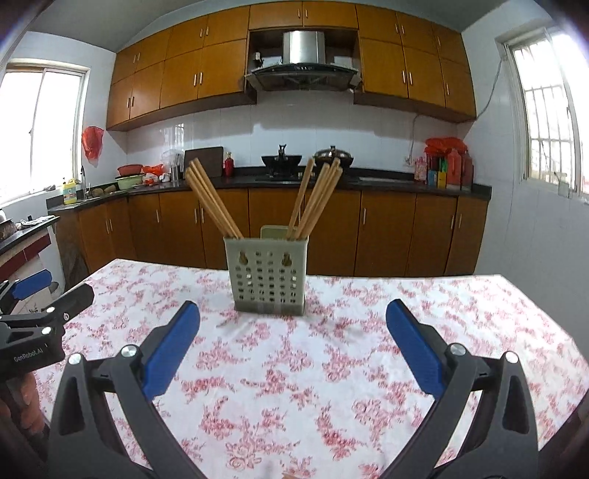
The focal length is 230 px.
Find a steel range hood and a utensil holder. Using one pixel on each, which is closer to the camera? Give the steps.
Steel range hood: at (303, 69), depth ≈ 130.1 cm
Utensil holder: at (267, 266), depth ≈ 35.6 cm
Compare the depths: 35.6 < 130.1
Answer: utensil holder
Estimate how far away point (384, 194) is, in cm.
143.4
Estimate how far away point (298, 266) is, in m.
0.353
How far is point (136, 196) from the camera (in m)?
1.549
